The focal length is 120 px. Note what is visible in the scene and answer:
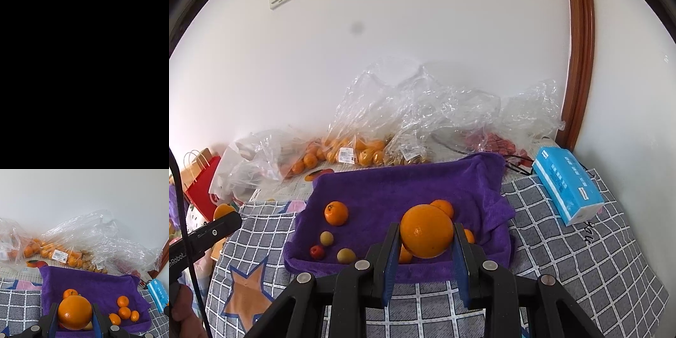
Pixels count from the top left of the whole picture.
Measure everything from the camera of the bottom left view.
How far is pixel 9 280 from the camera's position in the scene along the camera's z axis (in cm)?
27.4

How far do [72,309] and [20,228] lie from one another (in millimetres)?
318

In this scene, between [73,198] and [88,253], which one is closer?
[73,198]

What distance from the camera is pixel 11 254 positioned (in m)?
0.315

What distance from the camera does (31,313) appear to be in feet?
0.718

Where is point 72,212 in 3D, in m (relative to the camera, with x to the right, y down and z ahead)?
(-0.043, -0.166, 0.443)

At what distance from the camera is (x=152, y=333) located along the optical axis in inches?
10.94

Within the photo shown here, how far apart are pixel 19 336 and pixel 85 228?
15.98 inches

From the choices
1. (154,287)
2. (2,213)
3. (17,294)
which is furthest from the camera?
(154,287)

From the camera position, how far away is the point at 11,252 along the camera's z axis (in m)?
0.315

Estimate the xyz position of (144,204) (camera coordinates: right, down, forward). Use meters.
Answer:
(0.288, -0.251, 0.474)

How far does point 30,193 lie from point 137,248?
431 millimetres

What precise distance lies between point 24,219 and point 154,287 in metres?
0.630

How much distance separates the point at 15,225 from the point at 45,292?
0.667 ft

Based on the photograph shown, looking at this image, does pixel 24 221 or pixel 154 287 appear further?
pixel 154 287

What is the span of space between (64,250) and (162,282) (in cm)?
66.3

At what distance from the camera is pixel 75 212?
0.444m

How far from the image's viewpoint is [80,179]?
377mm

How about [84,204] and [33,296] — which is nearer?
[33,296]

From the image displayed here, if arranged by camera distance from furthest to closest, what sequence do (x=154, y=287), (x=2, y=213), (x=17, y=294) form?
(x=154, y=287), (x=2, y=213), (x=17, y=294)

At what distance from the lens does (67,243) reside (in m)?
0.427

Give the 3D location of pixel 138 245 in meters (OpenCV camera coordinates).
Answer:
(0.190, -0.034, 0.380)

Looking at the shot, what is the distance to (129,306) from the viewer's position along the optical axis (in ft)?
1.159
